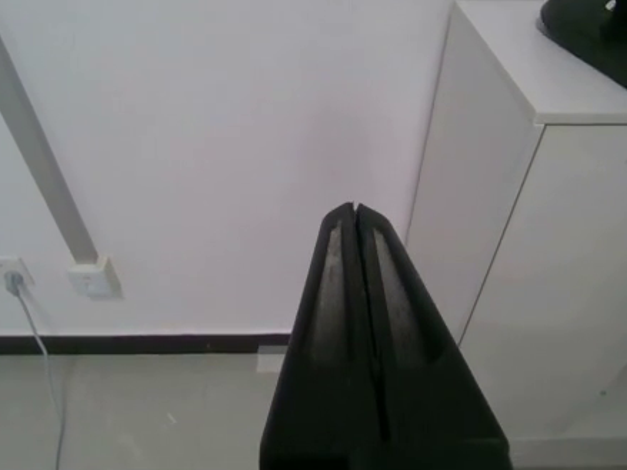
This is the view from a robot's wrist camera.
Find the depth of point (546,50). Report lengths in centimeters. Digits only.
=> 48.4
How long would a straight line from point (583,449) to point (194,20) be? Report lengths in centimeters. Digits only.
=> 112.8
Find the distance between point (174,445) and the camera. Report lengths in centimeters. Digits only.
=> 100.3
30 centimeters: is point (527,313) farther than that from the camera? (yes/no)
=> yes
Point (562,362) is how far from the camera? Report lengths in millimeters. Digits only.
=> 677
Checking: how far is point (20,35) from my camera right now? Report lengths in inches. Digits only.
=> 24.9
